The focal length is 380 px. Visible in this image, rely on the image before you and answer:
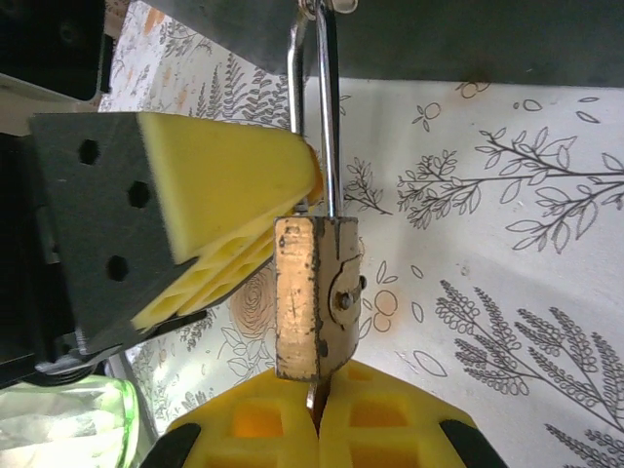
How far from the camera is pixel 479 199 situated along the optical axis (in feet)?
0.350

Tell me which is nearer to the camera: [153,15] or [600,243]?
[600,243]

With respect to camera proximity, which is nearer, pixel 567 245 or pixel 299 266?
pixel 299 266

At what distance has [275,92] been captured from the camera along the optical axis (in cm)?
19.7

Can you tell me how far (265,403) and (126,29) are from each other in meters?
0.580

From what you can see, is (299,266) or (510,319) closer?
(299,266)

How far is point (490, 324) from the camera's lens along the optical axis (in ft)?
0.323

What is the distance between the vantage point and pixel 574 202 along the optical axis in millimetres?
89

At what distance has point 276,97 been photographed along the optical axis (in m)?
0.195

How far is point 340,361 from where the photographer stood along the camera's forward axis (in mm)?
70

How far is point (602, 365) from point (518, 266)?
0.089 feet

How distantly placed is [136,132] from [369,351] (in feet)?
0.306

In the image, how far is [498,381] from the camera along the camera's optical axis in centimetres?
9.4

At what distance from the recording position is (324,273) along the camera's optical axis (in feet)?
0.214

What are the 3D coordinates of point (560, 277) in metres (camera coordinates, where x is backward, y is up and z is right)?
(-0.089, -0.010, 0.058)

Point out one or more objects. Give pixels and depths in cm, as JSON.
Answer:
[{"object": "key", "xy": [312, 396], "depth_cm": 7.1}, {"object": "tabletop", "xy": [507, 195], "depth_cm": 10.1}]

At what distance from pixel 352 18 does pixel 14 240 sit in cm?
11.2

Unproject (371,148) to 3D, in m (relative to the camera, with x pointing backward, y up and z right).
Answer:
(-0.140, 0.031, 0.021)
